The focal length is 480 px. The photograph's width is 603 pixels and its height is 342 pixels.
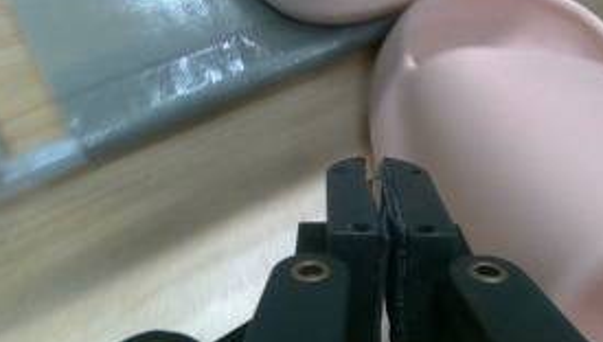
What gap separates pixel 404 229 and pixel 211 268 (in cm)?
9.2

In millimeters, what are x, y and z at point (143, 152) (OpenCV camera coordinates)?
(-56, -6, 176)

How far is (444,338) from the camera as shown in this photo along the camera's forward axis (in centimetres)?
7.5

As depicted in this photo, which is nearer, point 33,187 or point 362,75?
point 33,187

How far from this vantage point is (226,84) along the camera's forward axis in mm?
186

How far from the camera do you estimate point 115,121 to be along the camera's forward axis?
0.18 meters

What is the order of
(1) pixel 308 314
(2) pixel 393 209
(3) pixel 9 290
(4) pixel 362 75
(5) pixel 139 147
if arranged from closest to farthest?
1. (1) pixel 308 314
2. (2) pixel 393 209
3. (3) pixel 9 290
4. (5) pixel 139 147
5. (4) pixel 362 75

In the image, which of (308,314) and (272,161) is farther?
(272,161)

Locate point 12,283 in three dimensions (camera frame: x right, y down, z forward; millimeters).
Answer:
(-90, 35, 153)

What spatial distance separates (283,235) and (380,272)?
84mm

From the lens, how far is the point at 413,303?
0.08 metres

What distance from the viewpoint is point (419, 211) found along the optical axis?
0.282 ft

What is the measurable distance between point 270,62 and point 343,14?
33 millimetres

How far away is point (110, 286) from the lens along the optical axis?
154 mm

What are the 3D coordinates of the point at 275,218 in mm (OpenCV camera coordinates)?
(-9, 17, 166)

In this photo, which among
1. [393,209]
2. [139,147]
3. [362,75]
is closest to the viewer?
[393,209]

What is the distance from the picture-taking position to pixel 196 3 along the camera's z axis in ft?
0.69

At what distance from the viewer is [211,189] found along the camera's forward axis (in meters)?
0.17

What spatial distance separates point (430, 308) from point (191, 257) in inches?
3.90

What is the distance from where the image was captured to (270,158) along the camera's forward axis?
0.582ft

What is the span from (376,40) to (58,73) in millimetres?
125

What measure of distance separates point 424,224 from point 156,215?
4.29 inches

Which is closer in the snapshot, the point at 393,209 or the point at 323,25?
the point at 393,209
